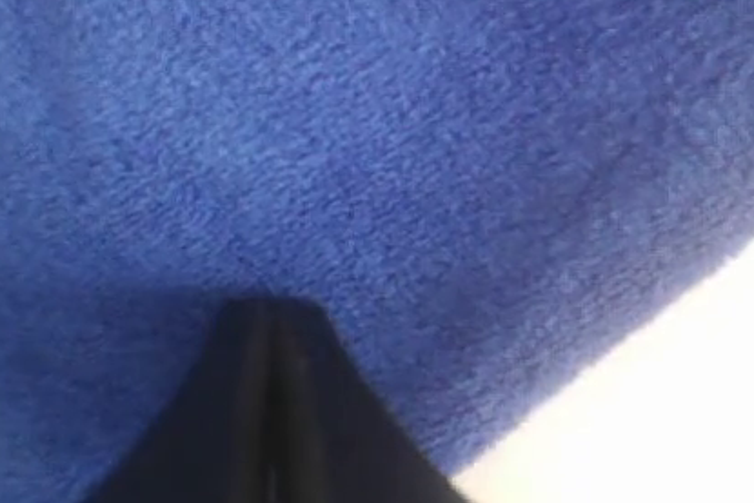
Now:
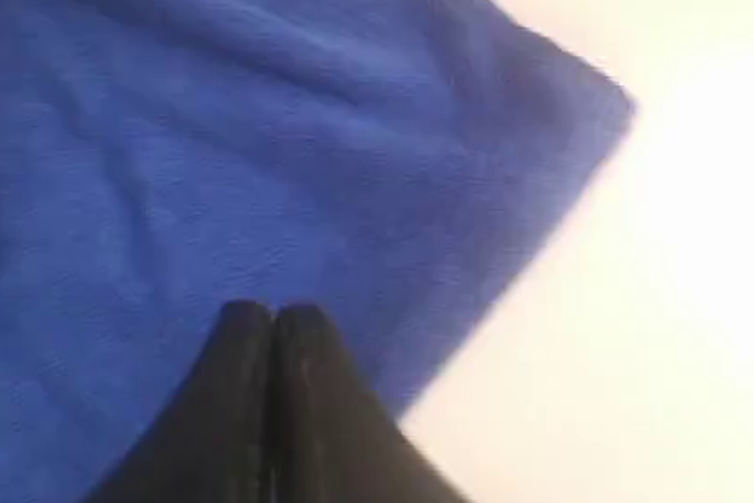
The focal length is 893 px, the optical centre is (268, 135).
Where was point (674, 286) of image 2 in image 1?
out of view
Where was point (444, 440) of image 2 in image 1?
out of view
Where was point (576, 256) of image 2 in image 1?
out of view
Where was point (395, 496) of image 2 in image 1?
on the gripper
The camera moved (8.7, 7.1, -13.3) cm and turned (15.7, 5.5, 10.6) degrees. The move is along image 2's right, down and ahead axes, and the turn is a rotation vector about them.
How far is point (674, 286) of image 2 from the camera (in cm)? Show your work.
Same point in image 1: out of view, so can't triangulate
Depth by eye ≈ 27.1 cm
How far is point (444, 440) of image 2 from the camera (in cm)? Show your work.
Same point in image 1: out of view, so can't triangulate
Depth by eye ≈ 25.4 cm
